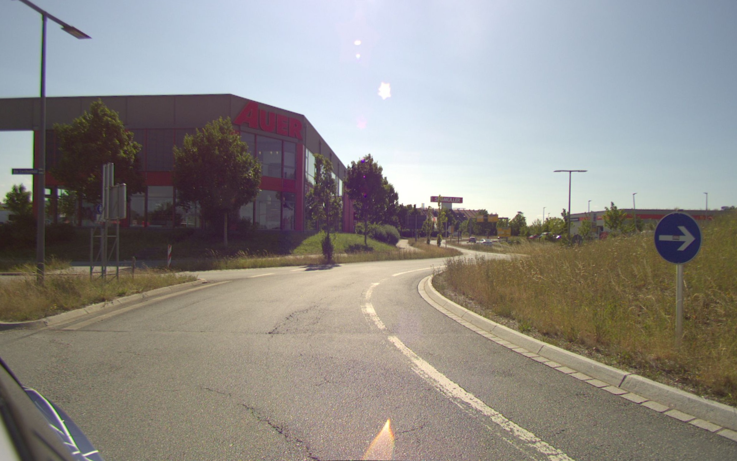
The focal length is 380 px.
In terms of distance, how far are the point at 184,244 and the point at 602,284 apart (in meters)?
26.2

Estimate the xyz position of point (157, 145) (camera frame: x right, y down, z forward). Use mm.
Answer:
(-16704, -6596, 31137)

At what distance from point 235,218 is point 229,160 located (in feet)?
17.9

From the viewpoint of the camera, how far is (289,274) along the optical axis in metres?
15.0

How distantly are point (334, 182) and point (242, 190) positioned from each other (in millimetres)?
6197

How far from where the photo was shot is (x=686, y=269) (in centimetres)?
691

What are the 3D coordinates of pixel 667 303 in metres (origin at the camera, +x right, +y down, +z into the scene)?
(4.72, 1.12, 5.92)

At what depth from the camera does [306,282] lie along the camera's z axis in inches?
482

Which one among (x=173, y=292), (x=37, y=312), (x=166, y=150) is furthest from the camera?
(x=166, y=150)

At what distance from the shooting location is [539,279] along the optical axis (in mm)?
9186

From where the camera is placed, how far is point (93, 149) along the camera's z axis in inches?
904

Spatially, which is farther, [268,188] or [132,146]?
[268,188]

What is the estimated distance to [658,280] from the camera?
7192mm

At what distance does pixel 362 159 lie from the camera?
3497 centimetres

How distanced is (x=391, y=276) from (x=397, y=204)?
42.0 m

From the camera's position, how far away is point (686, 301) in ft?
19.3

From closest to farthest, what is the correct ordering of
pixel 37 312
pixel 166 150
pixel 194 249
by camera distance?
1. pixel 37 312
2. pixel 194 249
3. pixel 166 150

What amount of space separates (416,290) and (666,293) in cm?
513

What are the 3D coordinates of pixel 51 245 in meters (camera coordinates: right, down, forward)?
(-20.71, 1.07, 25.50)

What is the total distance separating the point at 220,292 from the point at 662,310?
9524 mm

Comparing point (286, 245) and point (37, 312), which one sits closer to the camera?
point (37, 312)

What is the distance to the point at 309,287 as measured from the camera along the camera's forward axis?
11076 mm
